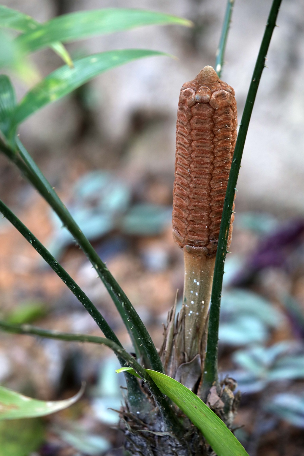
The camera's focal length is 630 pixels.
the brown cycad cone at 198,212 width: 35 mm.
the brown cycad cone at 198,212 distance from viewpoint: 374 mm.
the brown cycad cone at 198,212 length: 189 mm.
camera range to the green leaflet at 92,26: 327 mm.
